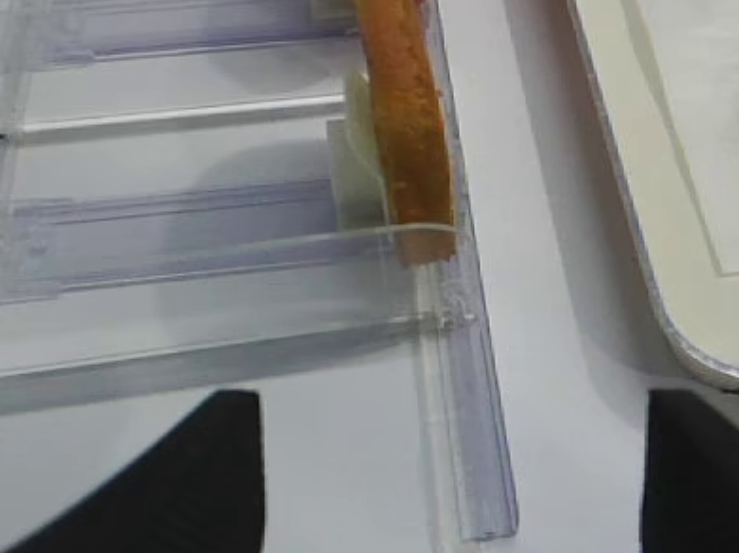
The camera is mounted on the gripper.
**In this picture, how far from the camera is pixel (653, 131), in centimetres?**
about 38.2 centimetres

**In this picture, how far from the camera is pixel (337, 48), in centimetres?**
about 43.7 centimetres

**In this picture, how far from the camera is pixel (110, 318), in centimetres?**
about 36.6 centimetres

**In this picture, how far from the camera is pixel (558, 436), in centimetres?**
about 32.7 centimetres

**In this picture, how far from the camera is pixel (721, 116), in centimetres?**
about 39.2 centimetres

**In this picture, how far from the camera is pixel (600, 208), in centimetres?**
about 37.6 centimetres

